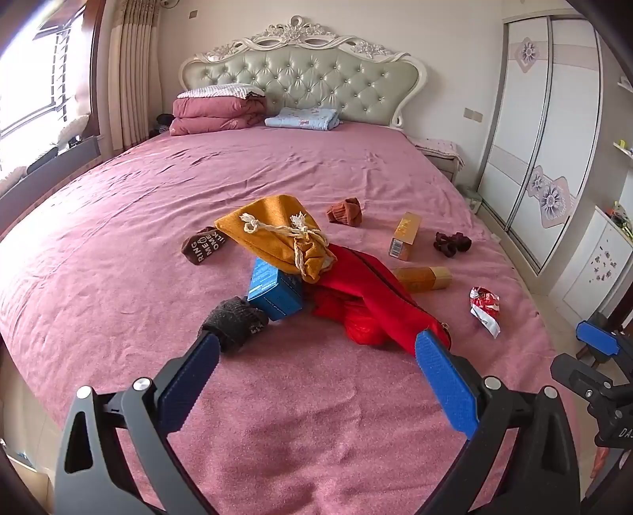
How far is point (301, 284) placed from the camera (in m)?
0.298

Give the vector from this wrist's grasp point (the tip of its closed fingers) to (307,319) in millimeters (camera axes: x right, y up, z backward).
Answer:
(-13, -32, -162)

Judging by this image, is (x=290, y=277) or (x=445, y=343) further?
(x=290, y=277)

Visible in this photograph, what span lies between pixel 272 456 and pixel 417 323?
0.627 feet

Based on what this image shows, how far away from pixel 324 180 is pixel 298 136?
0.723 m

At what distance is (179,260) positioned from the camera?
1.181ft

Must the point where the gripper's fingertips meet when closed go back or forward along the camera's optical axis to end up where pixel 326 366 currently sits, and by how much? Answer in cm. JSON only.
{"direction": "forward", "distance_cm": 11.2}

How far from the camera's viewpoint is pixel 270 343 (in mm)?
262

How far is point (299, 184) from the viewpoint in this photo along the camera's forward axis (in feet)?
2.042

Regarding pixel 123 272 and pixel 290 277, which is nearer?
pixel 290 277

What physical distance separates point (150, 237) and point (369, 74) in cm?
191.6

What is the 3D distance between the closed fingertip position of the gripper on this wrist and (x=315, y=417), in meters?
0.127

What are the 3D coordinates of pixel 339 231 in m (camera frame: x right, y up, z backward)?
(0.041, 0.063, -0.452)

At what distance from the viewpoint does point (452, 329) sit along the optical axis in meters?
0.285

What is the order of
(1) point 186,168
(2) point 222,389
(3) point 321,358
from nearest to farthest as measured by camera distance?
(2) point 222,389, (3) point 321,358, (1) point 186,168

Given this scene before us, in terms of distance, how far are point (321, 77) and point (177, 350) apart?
2035 mm

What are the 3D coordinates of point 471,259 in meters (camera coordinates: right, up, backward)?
(0.312, 0.012, -0.424)

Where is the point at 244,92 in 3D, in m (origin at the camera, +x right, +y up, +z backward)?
(-0.475, 1.117, -1.233)

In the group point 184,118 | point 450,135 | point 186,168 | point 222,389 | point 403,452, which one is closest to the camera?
point 403,452

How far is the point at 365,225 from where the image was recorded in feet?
1.568

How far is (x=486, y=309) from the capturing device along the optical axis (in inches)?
11.11

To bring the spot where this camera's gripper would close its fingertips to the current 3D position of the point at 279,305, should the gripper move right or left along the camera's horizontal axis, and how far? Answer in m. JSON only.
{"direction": "left", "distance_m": 0.043}

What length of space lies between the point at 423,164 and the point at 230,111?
1.237 metres

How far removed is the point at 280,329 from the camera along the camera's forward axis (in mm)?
279

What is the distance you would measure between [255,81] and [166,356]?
212.9cm

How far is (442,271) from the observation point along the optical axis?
1.129 feet

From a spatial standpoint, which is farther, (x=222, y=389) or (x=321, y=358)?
(x=321, y=358)
